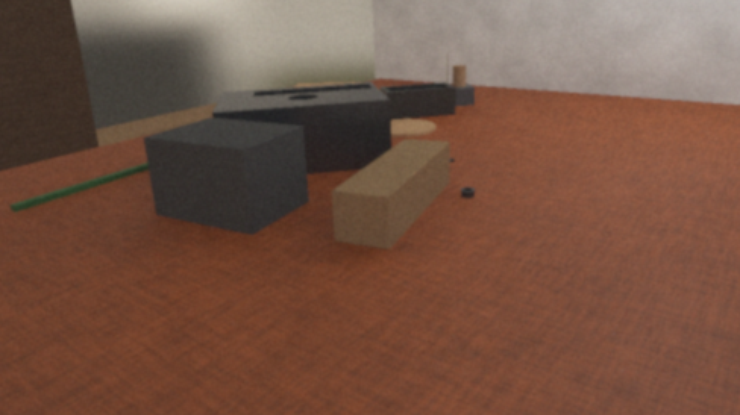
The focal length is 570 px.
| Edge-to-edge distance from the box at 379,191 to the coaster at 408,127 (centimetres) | 17.5 |
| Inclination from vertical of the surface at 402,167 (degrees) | 90 |
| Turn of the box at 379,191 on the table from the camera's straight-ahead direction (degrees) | 25 |
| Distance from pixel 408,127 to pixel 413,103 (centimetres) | 8.1 |
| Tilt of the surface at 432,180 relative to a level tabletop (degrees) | 90 |
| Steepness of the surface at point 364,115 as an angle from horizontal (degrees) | 90 |
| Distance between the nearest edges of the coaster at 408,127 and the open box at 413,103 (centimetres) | 1.7 |
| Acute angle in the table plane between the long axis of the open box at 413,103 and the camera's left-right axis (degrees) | 10 |
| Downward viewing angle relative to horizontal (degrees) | 22 |
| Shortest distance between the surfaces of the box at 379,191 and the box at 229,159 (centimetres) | 6.5 |
